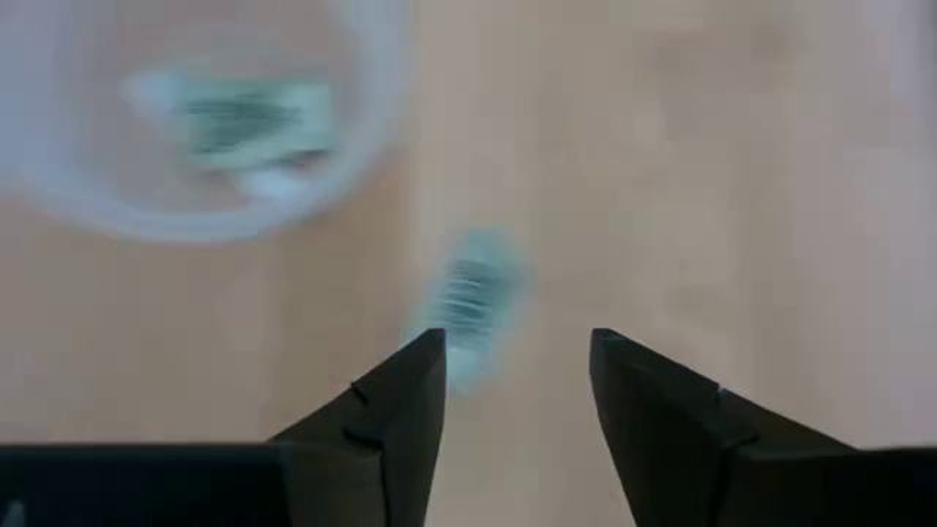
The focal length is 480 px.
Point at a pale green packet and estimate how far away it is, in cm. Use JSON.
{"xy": [470, 305], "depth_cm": 17.7}
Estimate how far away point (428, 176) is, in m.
0.183
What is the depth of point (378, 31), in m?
0.189
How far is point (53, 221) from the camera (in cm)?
15.7
